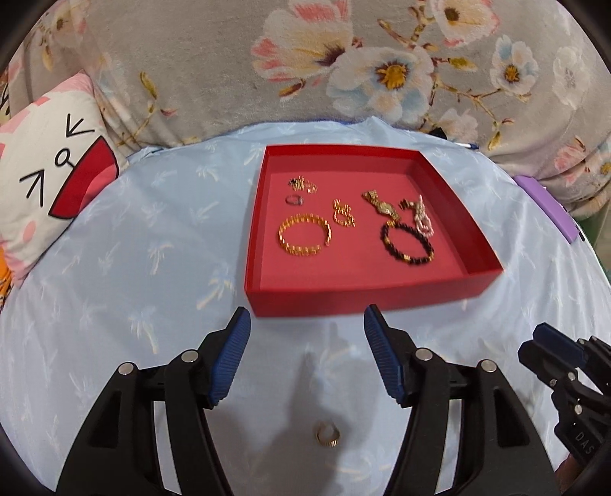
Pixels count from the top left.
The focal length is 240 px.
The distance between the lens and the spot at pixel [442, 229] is 27.3 cm.
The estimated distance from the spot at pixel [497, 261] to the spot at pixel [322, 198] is 22.8 cm.
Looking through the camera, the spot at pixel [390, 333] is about 8.8 cm away.
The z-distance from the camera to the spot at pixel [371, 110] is 41.4 cm.
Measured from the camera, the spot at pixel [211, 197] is 30.3 cm away.
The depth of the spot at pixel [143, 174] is 33.3 cm.
